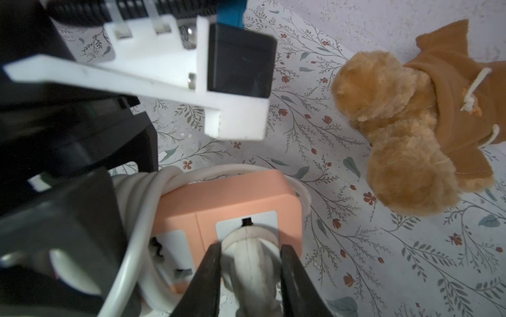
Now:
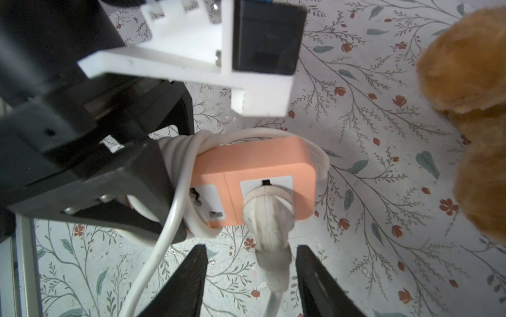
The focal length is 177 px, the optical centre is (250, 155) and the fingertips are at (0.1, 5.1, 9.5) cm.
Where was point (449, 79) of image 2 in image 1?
[349, 95]
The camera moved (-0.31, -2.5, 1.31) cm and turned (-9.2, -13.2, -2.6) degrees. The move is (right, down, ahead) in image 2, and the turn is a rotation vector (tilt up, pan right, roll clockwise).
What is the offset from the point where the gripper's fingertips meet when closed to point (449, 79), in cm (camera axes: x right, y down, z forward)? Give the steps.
Match in image 1: (349, 95)
Lens distortion: small, but non-square pixels can throw off triangulation
Depth by eye ≈ 12.6 cm
Right of the camera ≈ 14.2 cm
Down from the camera ≈ -5.0 cm
Offset = (right, down, depth) - fingertips = (14.2, -5.0, 12.6) - (0.1, 5.1, 9.5) = (14.1, -10.1, 3.1) cm
Is that point where the fingertips would close? no
